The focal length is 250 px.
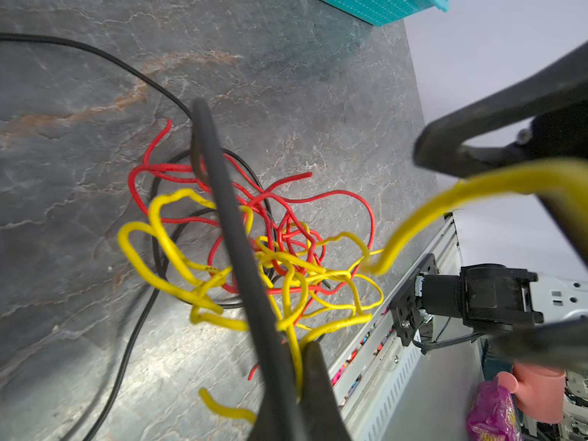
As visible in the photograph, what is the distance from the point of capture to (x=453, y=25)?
1.724 ft

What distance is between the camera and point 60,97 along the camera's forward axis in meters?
0.136

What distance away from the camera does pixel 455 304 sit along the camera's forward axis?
377mm

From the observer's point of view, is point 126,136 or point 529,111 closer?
point 529,111

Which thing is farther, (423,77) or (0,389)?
(423,77)

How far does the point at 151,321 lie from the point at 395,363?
1.123 ft

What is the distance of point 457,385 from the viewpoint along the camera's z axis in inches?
20.88

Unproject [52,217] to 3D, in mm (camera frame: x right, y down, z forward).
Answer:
(-126, -1, 129)

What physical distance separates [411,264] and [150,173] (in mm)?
423

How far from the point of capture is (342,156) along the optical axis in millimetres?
322

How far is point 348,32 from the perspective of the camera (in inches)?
14.44

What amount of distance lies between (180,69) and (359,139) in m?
0.249

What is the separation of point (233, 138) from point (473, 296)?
36.7 centimetres

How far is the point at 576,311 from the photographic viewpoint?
0.956 feet

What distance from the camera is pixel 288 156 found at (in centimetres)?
25.4

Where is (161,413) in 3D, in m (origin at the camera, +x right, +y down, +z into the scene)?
(-0.082, 0.112, 0.155)

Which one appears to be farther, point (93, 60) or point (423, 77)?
point (423, 77)

